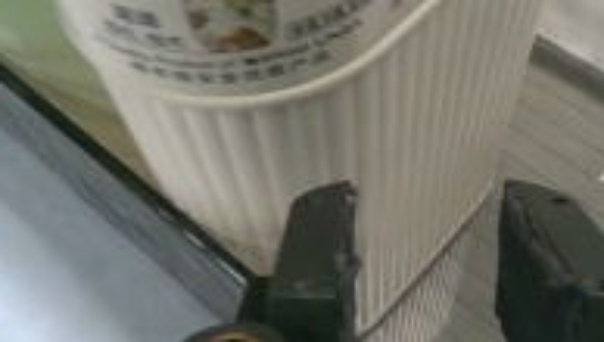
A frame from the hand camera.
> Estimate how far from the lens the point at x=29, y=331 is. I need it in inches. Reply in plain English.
The point at x=29, y=331 appears at a camera distance of 8.0 inches.
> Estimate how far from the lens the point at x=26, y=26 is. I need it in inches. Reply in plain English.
Seen from the camera, the point at x=26, y=26 lies at a depth of 5.6 inches.
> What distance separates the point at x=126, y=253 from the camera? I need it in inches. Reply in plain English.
The distance between the camera and the point at x=126, y=253 comes out to 8.4 inches.
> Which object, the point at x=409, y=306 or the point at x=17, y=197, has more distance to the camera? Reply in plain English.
Comparing the point at x=409, y=306 with the point at x=17, y=197, the object at greater depth is the point at x=17, y=197.
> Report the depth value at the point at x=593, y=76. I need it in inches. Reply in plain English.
Relative to the camera, the point at x=593, y=76 sits at a depth of 9.0 inches.
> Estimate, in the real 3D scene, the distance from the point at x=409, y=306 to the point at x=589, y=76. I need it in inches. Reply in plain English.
Going straight from the point at x=409, y=306 to the point at x=589, y=76 covers 4.2 inches.
